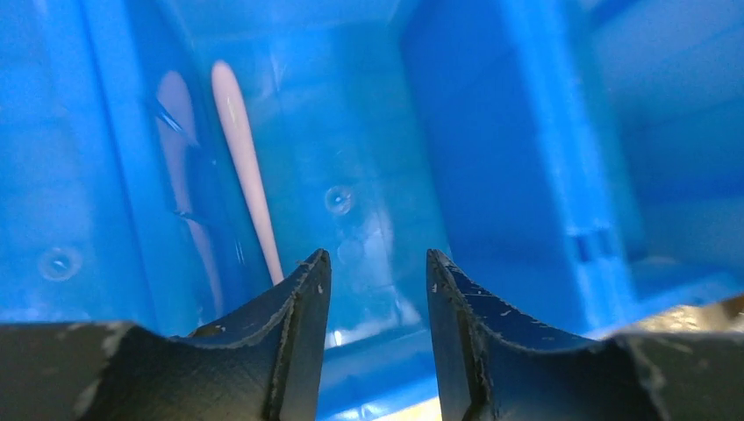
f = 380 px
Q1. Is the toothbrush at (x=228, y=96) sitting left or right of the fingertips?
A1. left

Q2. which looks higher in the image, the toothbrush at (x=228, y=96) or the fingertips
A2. the toothbrush at (x=228, y=96)

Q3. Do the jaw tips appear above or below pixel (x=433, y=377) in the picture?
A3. above

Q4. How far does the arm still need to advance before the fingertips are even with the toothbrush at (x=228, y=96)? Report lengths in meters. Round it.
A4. 0.10 m

